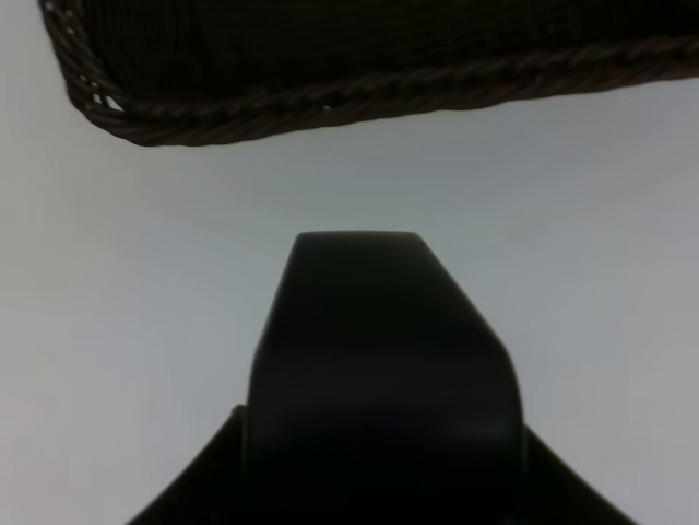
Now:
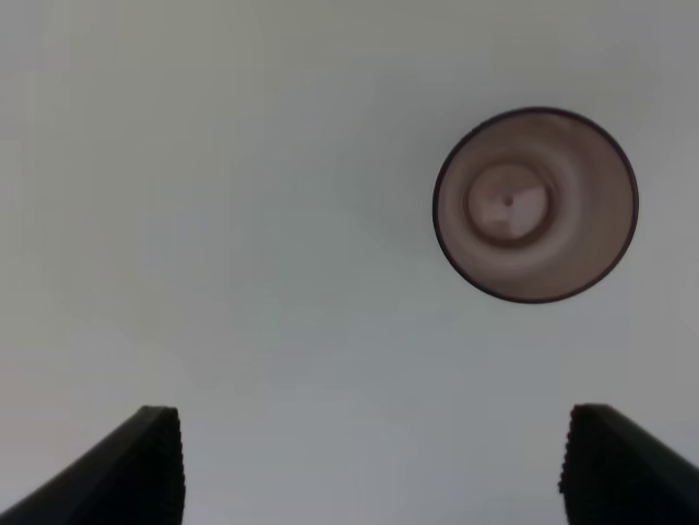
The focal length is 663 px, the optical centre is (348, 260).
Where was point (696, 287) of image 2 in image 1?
out of view
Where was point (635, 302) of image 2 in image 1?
out of view
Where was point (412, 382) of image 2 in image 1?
out of view
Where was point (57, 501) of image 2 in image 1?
on the gripper
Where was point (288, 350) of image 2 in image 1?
out of view
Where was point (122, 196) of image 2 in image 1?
out of view
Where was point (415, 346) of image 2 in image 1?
out of view
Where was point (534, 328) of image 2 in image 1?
out of view
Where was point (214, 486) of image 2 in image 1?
out of view
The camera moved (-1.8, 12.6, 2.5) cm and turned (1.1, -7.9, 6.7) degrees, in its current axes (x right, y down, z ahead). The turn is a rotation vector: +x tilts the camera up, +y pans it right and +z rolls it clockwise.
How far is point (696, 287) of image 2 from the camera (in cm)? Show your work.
In image 1: out of view, so can't triangulate
Estimated depth ≈ 30.8 cm
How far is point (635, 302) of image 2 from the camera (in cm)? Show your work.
In image 1: out of view, so can't triangulate
Estimated depth ≈ 31.3 cm
